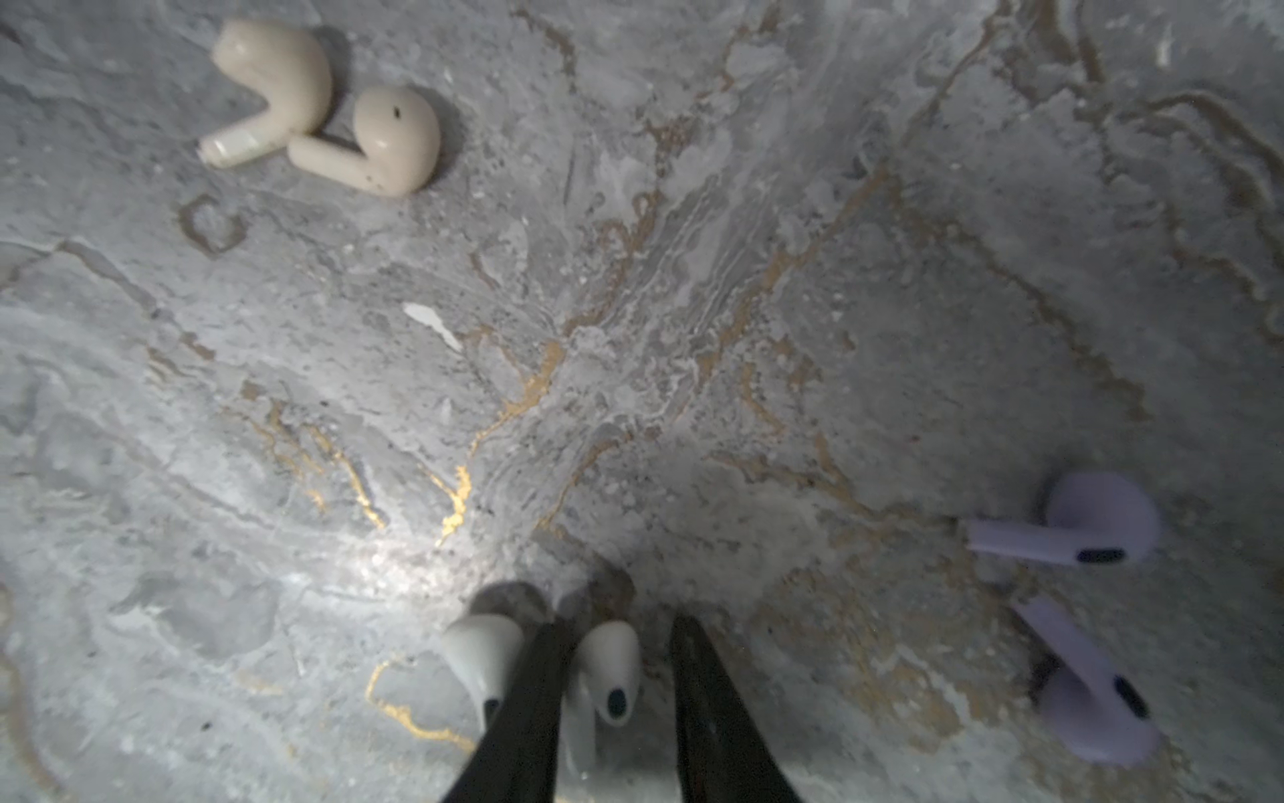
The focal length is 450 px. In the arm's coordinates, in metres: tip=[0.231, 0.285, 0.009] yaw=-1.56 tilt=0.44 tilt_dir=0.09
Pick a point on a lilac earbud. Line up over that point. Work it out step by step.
Lilac earbud: pixel (1099, 516)
Going straight down, the gripper lands at: (613, 645)
Error right in the image ≈ 0.093 m
Error up in the image ≈ 0.027 m
Image right, in the arm's axes = (cos(yaw), sin(yaw)) = (cos(-1.56), sin(-1.56)) = (0.011, -1.000)
Image up, in the arm's axes = (-sin(yaw), cos(yaw)) = (1.000, 0.011)
Move = error right · image right + error up · image up = 0.093 · (0.011, -1.000) + 0.027 · (1.000, 0.011) = (0.028, -0.093) m
Target = tip + move = (0.231, 0.285) + (0.028, -0.093) = (0.259, 0.192) m
Length of the move = √(0.028² + (-0.093)²) = 0.097 m
Lined up before moving (within 0.02 m)? 0.097 ≥ 0.02, so no
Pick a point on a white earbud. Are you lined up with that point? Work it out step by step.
White earbud: pixel (483, 640)
Going straight down, the gripper lands at: (613, 645)
Error right in the image ≈ -0.025 m
Error up in the image ≈ 0.004 m
Image right, in the arm's axes = (cos(yaw), sin(yaw)) = (cos(-1.56), sin(-1.56)) = (0.011, -1.000)
Image up, in the arm's axes = (-sin(yaw), cos(yaw)) = (1.000, 0.011)
Move = error right · image right + error up · image up = -0.025 · (0.011, -1.000) + 0.004 · (1.000, 0.011) = (0.004, 0.025) m
Target = tip + move = (0.231, 0.285) + (0.004, 0.025) = (0.235, 0.310) m
Length of the move = √(0.004² + 0.025²) = 0.025 m
Lined up (within 0.02 m)? 0.025 ≥ 0.02, so no
